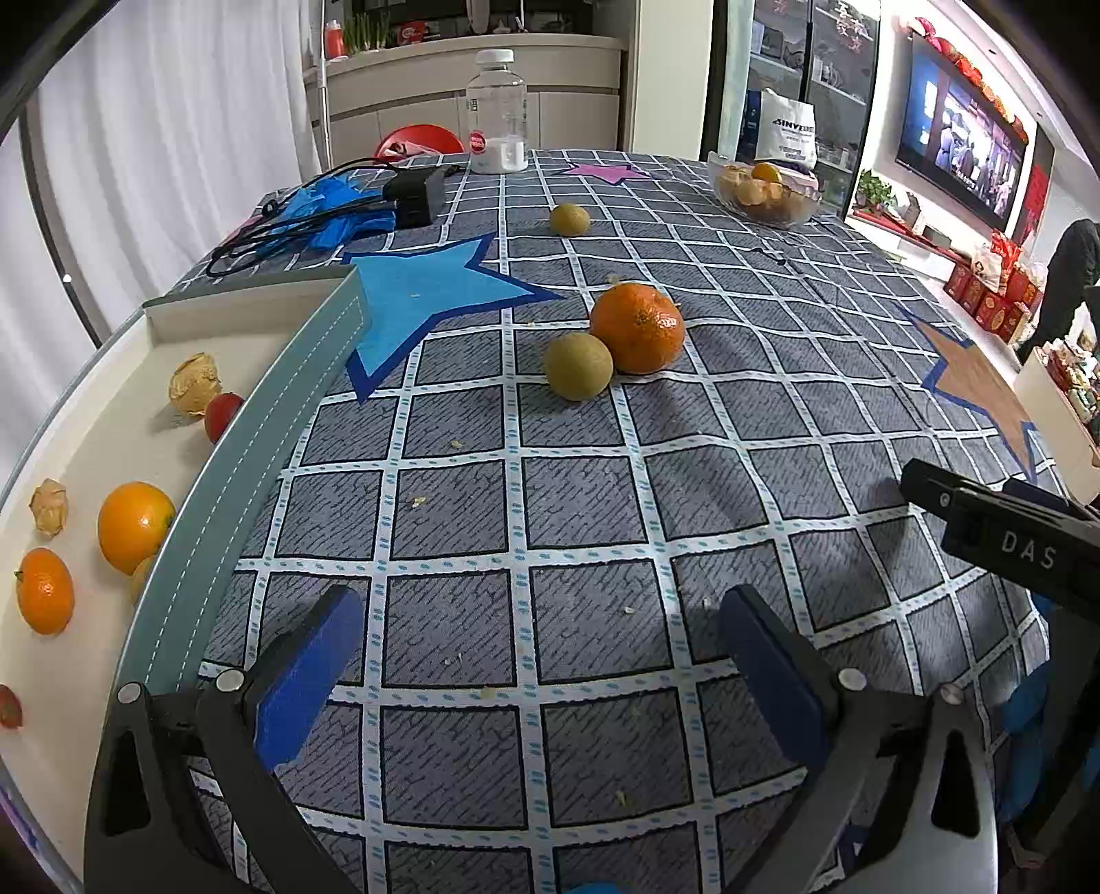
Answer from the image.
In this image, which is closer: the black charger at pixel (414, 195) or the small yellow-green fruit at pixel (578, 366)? The small yellow-green fruit.
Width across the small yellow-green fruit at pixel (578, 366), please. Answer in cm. 2.5cm.
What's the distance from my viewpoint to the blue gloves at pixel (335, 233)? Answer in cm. 26.1cm.
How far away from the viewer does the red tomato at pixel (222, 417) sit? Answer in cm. 13.0cm.
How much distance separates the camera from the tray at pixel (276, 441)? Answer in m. 0.135m.
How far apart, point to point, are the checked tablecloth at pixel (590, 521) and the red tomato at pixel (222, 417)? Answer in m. 0.144m.
